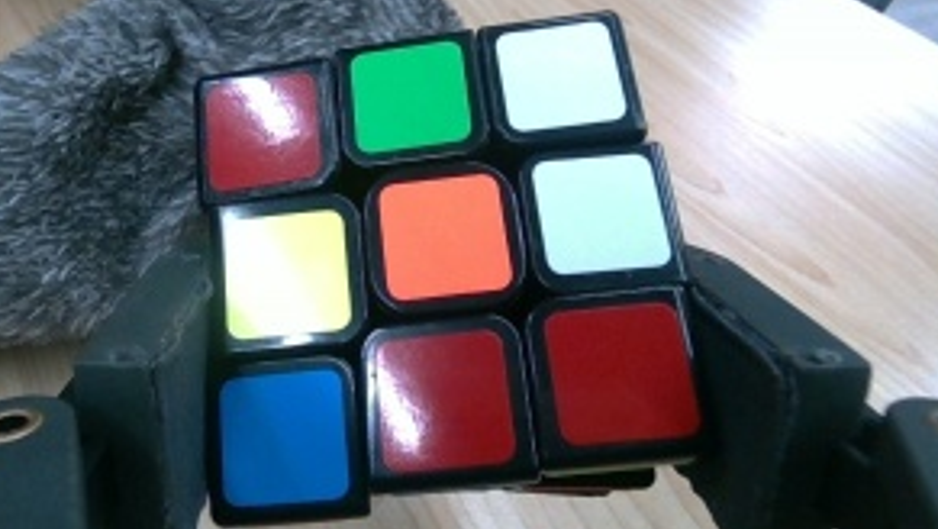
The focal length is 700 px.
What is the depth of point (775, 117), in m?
0.318
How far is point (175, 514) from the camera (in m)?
0.071
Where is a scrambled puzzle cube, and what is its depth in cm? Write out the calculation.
Pixel: (452, 353)
Edge pixels: (217, 302), (679, 233)
Span in the image = √((679 - 217)² + (302 - 233)²) = 467 px
Real span ≈ 5.8 cm
Distance = focal length · real span / span in the image = 700 · 5.8 / 467 = 8.7 cm
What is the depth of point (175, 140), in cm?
17.5
